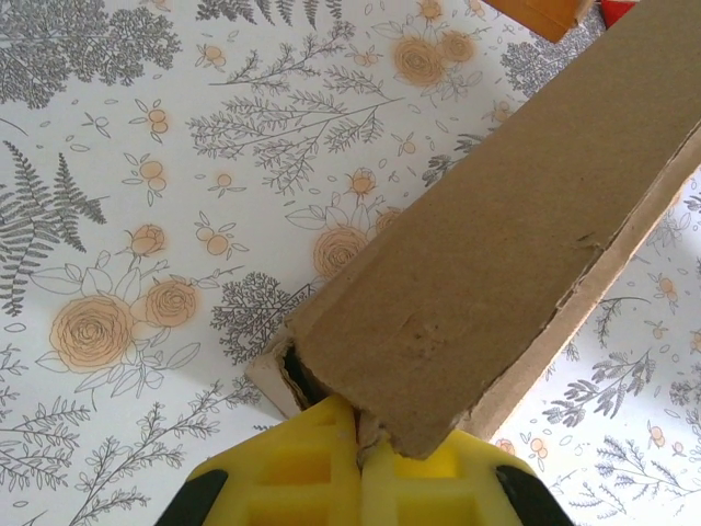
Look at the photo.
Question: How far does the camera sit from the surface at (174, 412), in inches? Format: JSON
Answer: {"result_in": 9.0}

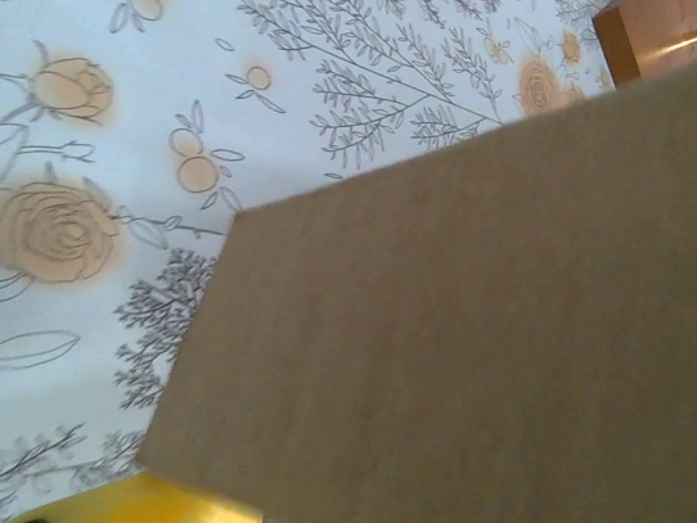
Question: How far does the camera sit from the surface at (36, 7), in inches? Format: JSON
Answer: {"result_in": 5.4}

